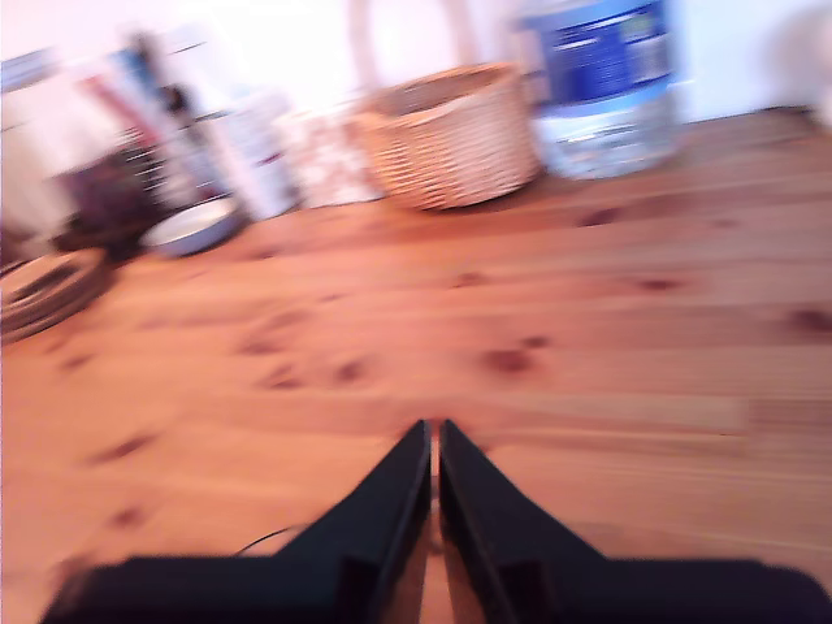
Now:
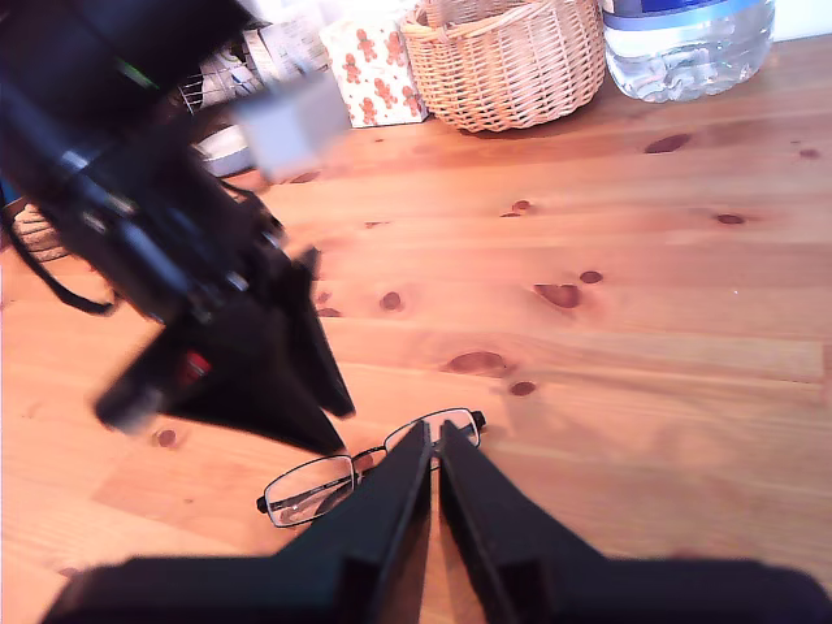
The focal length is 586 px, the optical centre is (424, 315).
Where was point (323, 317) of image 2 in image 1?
[284, 389]
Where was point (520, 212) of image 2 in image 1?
[469, 283]
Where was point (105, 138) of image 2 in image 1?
moved
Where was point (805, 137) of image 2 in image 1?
[720, 208]
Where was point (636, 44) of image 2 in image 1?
[566, 130]
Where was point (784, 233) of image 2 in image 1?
[706, 297]
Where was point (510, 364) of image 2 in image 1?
[465, 428]
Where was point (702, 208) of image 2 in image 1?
[632, 276]
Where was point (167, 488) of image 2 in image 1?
hidden
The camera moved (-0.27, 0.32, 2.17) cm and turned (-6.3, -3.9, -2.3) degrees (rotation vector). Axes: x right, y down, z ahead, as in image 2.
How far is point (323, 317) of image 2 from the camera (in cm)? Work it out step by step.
Match in image 1: (284, 389)
Lens distortion: small
Corrected for the turn = (284, 389) rotated by (6.3, 3.9, 2.3) degrees = (325, 319)
Shift in x = 325 − 323 = 2 px, too small to triangulate
Depth by eye ≈ 47.0 cm
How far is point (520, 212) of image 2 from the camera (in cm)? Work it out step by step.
Match in image 1: (469, 283)
Lens distortion: small
Corrected for the turn = (469, 283) rotated by (6.3, 3.9, 2.3) degrees = (513, 220)
Shift in y = 220 − 212 = 8 px, too small to triangulate
Depth by eye ≈ 50.8 cm
